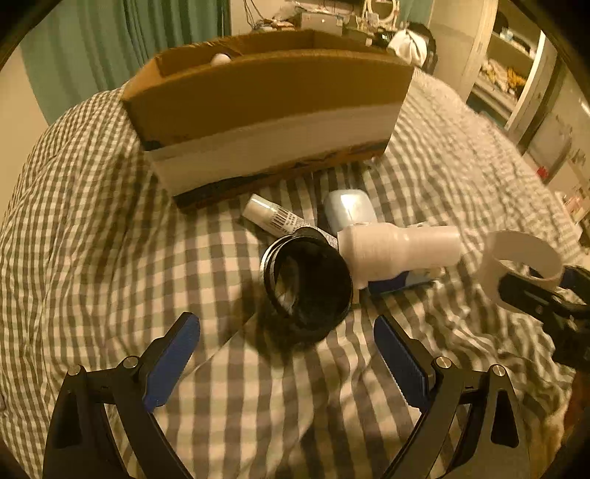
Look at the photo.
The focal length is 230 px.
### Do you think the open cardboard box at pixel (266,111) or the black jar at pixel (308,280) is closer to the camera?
the open cardboard box

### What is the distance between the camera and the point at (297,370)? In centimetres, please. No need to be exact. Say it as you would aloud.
fourteen centimetres

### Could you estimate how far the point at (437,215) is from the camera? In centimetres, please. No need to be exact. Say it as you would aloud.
twenty centimetres

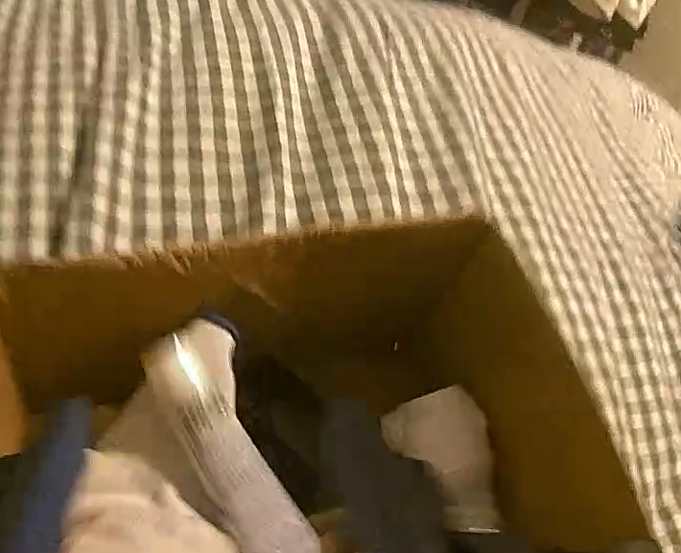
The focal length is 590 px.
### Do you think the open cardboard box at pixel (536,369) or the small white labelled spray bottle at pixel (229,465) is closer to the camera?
the small white labelled spray bottle

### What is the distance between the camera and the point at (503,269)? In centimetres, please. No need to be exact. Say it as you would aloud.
twenty-six centimetres

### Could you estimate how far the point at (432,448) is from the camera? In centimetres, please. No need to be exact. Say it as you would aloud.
twenty-six centimetres

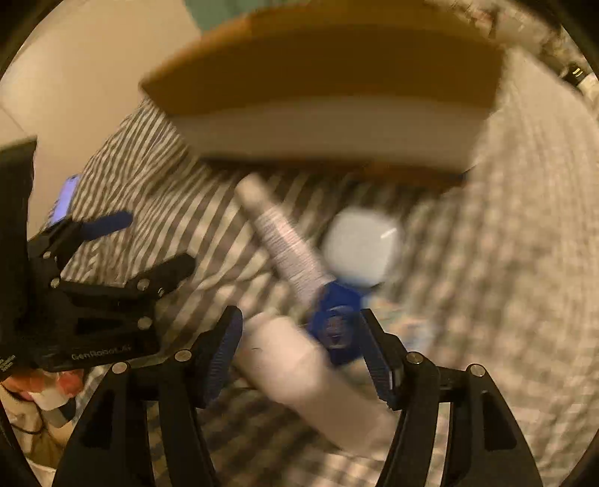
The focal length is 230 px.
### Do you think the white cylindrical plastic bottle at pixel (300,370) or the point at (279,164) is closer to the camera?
the white cylindrical plastic bottle at pixel (300,370)

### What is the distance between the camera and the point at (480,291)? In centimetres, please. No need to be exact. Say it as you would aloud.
twelve centimetres

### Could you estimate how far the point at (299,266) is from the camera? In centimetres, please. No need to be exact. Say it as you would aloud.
sixteen centimetres

